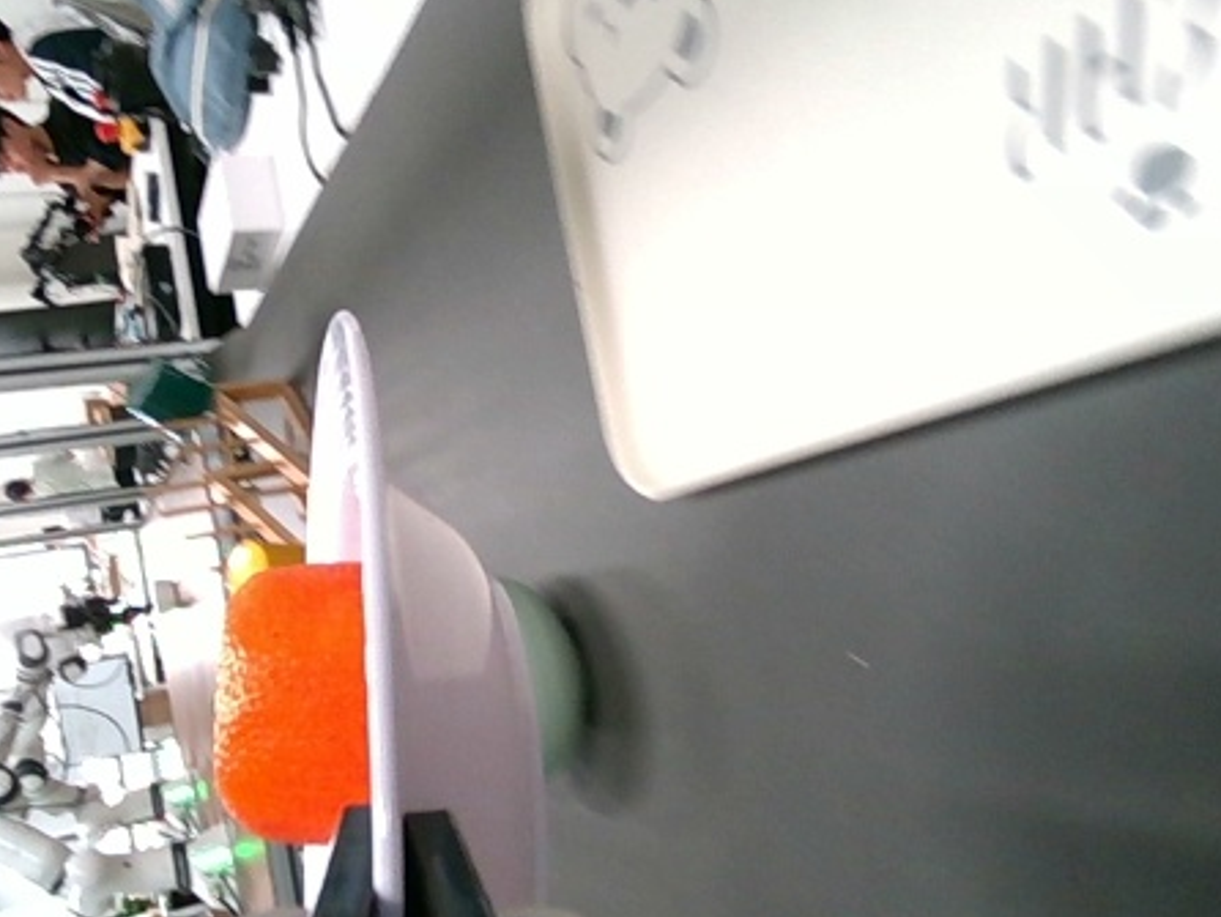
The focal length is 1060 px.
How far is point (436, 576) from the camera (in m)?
0.18
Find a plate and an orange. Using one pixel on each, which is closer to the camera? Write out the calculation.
Plate: pixel (395, 644), depth ~ 15.3 cm
Orange: pixel (291, 696), depth ~ 21.2 cm
Depths: 15.3 < 21.2
Closer to the camera: plate
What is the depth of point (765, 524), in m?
0.41
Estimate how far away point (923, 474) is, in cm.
32.9
